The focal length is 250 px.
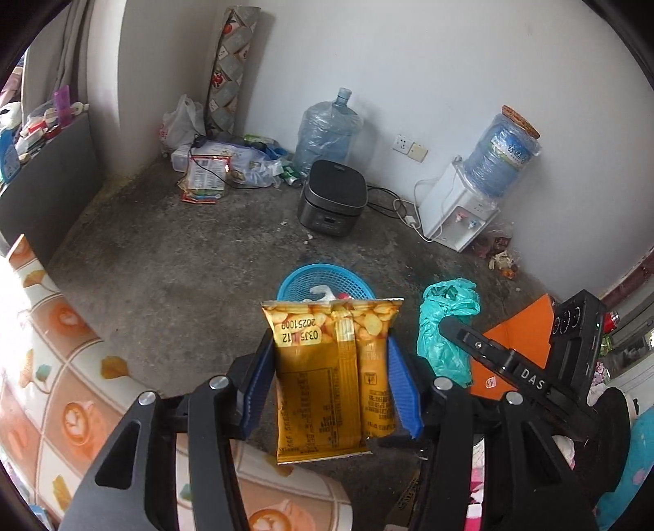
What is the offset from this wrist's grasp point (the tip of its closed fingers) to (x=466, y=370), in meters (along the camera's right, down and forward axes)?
(0.120, 0.047, 0.052)

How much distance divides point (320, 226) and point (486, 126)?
990 millimetres

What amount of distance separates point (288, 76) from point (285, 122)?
0.882 feet

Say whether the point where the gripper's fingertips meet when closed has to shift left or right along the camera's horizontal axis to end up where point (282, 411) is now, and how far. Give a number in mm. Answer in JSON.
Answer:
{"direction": "left", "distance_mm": 21}

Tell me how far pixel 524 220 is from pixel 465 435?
1.703 metres

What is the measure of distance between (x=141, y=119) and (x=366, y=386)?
1.269 m

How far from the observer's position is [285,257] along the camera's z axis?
0.893 meters

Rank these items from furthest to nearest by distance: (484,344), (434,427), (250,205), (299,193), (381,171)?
1. (381,171)
2. (299,193)
3. (250,205)
4. (484,344)
5. (434,427)

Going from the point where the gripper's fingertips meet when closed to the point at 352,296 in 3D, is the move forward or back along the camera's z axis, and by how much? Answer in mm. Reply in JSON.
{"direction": "forward", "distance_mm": 553}

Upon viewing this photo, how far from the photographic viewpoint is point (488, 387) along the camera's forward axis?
28.55 inches

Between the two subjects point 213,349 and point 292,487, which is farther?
point 213,349

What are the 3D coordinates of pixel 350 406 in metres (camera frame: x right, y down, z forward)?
(0.011, 0.062, 0.107)

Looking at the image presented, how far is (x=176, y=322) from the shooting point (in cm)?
63.9

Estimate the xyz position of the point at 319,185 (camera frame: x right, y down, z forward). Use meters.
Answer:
(-0.030, -0.323, 0.866)

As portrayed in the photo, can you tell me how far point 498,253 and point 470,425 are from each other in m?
1.708

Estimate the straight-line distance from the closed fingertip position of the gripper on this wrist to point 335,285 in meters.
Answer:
0.552

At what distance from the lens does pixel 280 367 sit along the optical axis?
110mm

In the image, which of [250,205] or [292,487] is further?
[250,205]

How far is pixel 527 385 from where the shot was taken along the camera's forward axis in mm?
121

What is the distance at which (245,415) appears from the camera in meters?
0.070

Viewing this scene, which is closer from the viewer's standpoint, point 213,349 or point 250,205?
point 213,349

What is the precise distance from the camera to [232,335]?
679 millimetres

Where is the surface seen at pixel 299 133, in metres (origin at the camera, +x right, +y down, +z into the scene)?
(-0.131, -0.661, 1.036)

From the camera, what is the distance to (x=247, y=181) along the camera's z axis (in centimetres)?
101.2

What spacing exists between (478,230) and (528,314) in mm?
606

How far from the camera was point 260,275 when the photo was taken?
0.821m

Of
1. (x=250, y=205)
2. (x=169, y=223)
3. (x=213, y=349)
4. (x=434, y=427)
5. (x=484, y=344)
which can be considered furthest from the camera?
(x=250, y=205)
